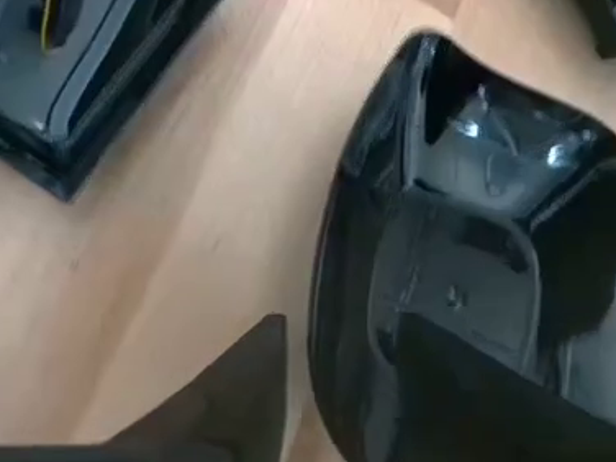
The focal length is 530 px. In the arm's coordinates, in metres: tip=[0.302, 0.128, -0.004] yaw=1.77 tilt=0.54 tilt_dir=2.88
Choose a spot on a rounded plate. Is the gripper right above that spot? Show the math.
Rounded plate: at (498, 276)
Going straight down, the gripper lands at: (348, 336)
Error right in the image ≈ 0.026 m
Error up in the image ≈ 0.012 m
Image right, in the arm's axes = (cos(yaw), sin(yaw)) = (cos(1.77), sin(1.77)) = (-0.198, 0.980)
Image up, in the arm's axes = (-sin(yaw), cos(yaw)) = (-0.980, -0.198)
Move = error right × image right + error up × image up = 0.026 × (-0.198, 0.980) + 0.012 × (-0.980, -0.198) = (-0.017, 0.023) m
Goal = tip + move = (0.302, 0.128) + (-0.017, 0.023) = (0.285, 0.151) m
Distance to move = √((-0.017)² + 0.023²) = 0.029 m
Lined up (within 0.02 m)? 0.029 ≥ 0.02, so no
